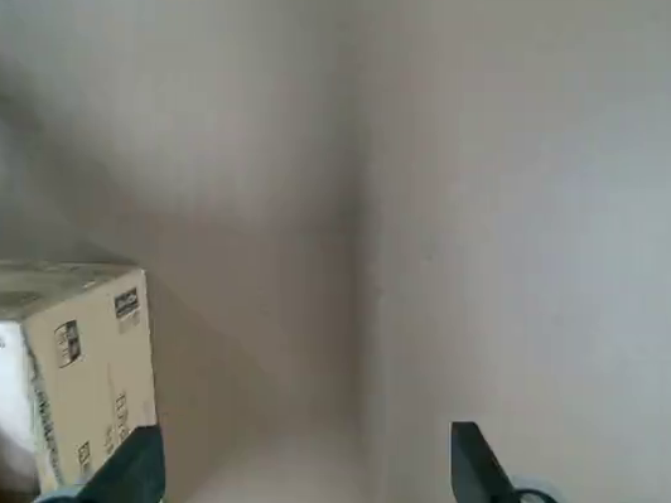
Is the box at pixel (43,382) on the gripper's right or left side? Return JSON.
Answer: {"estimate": "left"}
How far to go forward till I'm level with the box at pixel (43,382), in mm? No need to be exact. Return JSON.
Answer: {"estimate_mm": 235}
